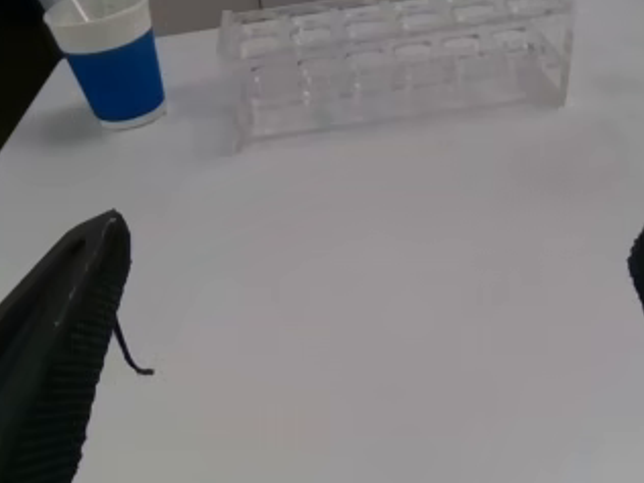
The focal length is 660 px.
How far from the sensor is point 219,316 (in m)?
0.352

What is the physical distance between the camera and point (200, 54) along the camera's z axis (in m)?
0.624

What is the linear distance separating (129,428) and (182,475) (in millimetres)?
40

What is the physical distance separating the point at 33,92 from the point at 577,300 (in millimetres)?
2635

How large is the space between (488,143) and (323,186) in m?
0.115

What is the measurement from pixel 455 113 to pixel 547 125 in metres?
0.064

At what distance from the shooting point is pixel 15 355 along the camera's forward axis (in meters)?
0.083

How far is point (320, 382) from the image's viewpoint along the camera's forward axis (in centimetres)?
31.0

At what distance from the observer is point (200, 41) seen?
64.6 centimetres

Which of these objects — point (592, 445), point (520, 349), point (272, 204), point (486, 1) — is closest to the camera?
point (592, 445)

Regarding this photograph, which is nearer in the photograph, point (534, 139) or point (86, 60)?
point (534, 139)

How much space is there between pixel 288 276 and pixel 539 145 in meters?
0.193

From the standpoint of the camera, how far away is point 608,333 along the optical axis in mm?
309

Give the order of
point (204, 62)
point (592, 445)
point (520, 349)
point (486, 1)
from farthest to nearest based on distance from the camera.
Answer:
point (204, 62) > point (486, 1) > point (520, 349) > point (592, 445)

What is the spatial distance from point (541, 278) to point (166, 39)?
47.3 centimetres

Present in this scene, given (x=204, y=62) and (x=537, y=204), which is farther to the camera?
(x=204, y=62)

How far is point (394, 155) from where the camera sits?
446mm

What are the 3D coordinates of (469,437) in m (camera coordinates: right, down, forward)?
(0.063, 0.083, 0.277)

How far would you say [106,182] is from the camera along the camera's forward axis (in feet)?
1.541

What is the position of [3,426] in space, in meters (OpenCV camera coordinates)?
(-0.036, 0.021, 0.073)

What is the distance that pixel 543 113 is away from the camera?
0.463 metres

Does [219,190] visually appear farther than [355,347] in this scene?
Yes

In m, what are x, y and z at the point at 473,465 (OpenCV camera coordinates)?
(0.062, 0.092, 0.267)
